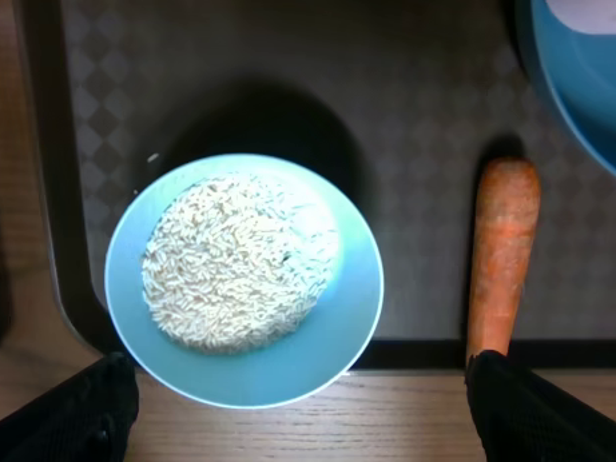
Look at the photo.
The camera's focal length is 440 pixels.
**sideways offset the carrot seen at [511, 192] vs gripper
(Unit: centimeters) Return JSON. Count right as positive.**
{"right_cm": 9.8}

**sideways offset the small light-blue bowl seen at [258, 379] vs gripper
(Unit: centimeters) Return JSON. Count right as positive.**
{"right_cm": -1.9}

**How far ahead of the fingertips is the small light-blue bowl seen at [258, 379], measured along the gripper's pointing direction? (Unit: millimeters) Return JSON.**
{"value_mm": 86}

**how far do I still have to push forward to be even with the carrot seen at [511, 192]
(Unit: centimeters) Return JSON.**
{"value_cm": 11.4}

